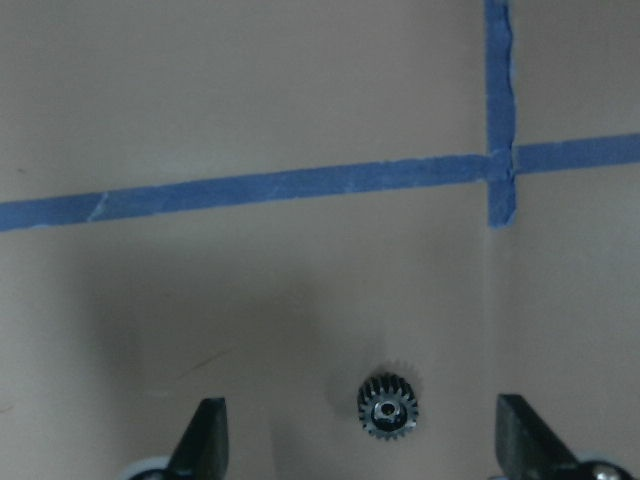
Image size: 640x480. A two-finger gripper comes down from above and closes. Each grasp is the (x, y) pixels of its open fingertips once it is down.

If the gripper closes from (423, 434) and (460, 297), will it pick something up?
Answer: No

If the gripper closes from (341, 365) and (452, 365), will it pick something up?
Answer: No

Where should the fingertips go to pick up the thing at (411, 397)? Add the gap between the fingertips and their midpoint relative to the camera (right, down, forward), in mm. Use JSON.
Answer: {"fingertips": [[329, 415], [443, 389]], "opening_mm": 44, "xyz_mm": [24, 61, 176]}

